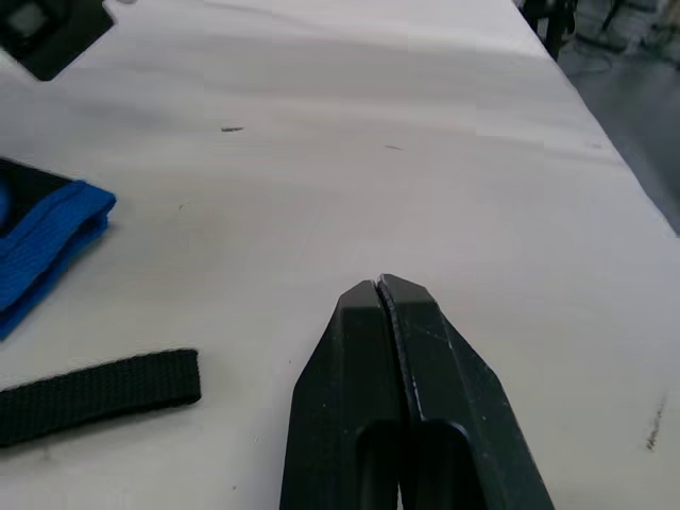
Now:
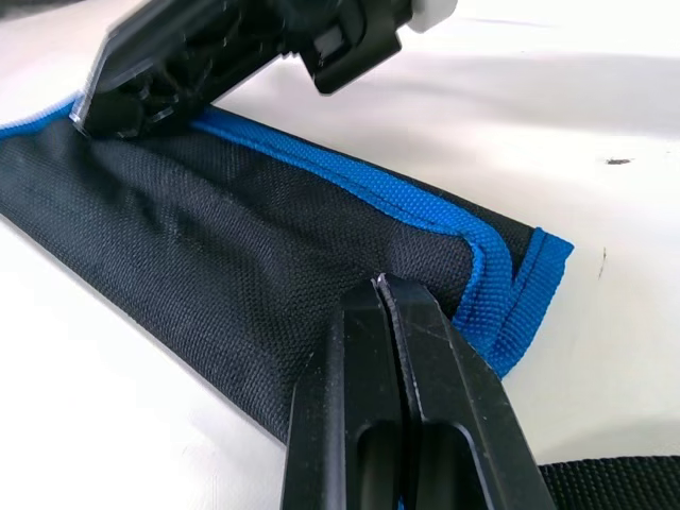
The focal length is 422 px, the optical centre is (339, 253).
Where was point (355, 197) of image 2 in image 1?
out of view
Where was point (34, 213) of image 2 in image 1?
out of view
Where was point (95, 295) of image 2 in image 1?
out of view
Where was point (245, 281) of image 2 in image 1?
out of view
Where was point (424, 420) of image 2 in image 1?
on the gripper
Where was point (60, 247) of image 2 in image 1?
out of view
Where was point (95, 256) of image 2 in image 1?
out of view
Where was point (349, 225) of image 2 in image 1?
out of view
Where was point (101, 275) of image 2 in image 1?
out of view
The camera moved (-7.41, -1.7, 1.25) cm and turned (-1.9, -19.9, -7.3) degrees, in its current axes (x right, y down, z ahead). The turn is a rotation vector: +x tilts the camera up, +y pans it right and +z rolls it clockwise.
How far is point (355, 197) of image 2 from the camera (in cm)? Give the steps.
In image 1: out of view, so can't triangulate
Depth by eye: about 11.7 cm
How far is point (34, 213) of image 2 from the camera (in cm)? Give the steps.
In image 1: out of view, so can't triangulate
Depth by eye: about 12.9 cm
